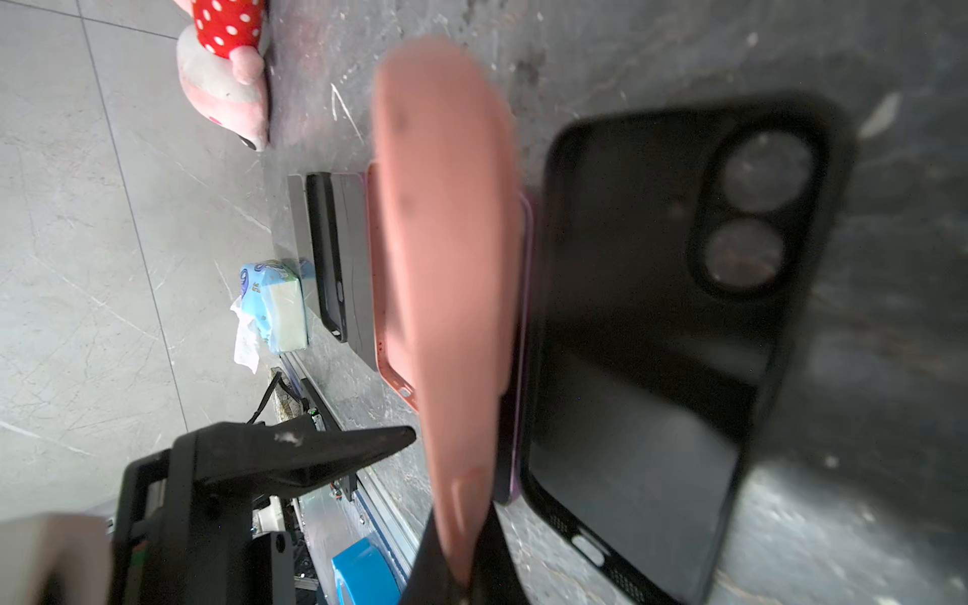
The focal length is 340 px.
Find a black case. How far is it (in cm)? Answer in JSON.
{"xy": [643, 165], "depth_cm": 10.1}
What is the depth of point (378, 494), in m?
0.354
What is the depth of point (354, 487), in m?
0.419
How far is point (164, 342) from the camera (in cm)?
59.8
